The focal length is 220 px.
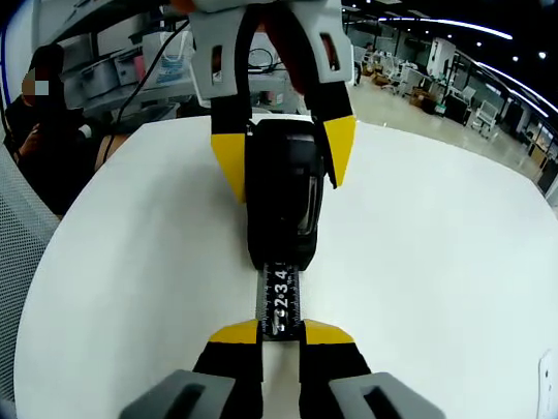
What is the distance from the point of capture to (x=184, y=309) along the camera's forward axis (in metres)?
0.126

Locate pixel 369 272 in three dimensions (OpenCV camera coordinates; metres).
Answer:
(0.068, 0.048, 0.151)

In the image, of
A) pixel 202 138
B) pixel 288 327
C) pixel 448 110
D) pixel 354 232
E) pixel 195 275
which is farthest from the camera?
pixel 448 110

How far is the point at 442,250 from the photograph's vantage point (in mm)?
165

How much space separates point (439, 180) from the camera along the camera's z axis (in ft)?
0.816

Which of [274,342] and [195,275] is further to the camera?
[195,275]

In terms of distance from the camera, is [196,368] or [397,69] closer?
[196,368]

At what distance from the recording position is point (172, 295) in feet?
0.433

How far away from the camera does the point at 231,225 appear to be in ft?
0.588

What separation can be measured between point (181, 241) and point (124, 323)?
0.269 feet

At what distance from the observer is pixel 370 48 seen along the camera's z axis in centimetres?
418.8

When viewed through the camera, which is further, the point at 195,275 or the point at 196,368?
the point at 195,275

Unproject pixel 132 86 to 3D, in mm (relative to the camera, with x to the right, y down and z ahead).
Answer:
(-801, -678, 855)

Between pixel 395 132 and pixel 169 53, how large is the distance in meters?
0.813

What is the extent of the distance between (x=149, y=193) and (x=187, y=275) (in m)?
0.114

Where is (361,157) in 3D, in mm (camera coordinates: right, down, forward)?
(107, -68, 266)

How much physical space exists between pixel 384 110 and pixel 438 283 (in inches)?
137.68

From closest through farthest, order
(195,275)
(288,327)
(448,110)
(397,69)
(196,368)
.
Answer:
1. (196,368)
2. (288,327)
3. (195,275)
4. (448,110)
5. (397,69)

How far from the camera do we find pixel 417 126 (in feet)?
8.450

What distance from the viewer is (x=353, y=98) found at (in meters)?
3.063

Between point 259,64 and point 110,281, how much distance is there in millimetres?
990

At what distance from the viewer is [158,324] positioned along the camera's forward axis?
11.6 centimetres

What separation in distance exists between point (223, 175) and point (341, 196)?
4.87 inches
